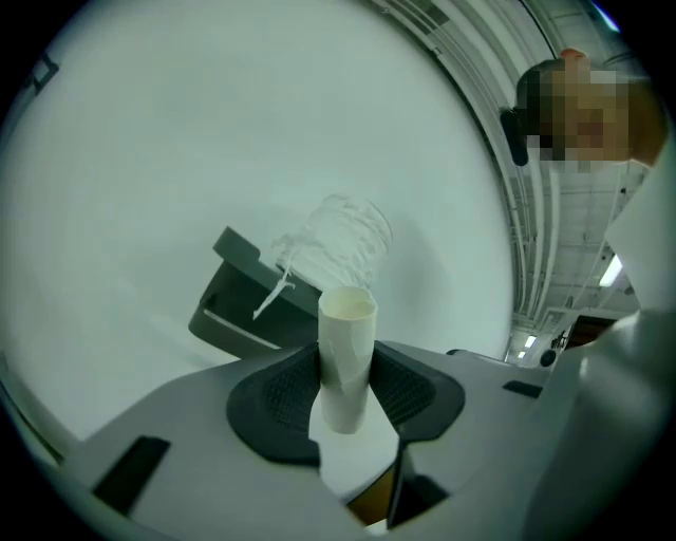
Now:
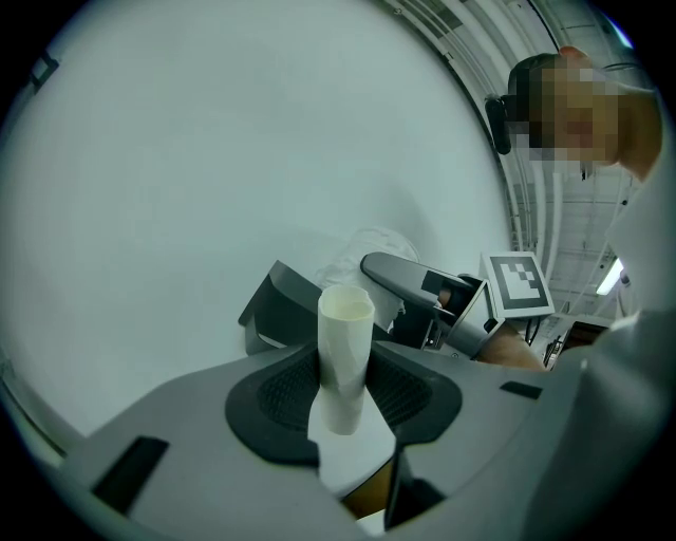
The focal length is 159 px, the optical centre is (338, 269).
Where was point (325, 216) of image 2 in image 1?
[292, 192]
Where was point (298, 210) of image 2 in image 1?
[262, 187]
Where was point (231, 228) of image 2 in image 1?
[194, 206]
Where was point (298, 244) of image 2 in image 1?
[261, 221]
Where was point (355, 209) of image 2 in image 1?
[326, 186]
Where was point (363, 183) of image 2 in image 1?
[336, 161]
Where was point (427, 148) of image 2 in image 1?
[410, 132]
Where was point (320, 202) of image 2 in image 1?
[286, 178]
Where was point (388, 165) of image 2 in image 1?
[364, 145]
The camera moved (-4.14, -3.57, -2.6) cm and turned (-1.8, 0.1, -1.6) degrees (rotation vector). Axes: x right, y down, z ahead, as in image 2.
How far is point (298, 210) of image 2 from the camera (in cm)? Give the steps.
In image 1: (262, 187)
Lens distortion: too large to triangulate
Depth by eye ≈ 20.3 cm
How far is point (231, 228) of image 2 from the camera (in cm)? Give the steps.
In image 1: (194, 206)
Lens distortion: too large to triangulate
Depth by eye ≈ 16.7 cm
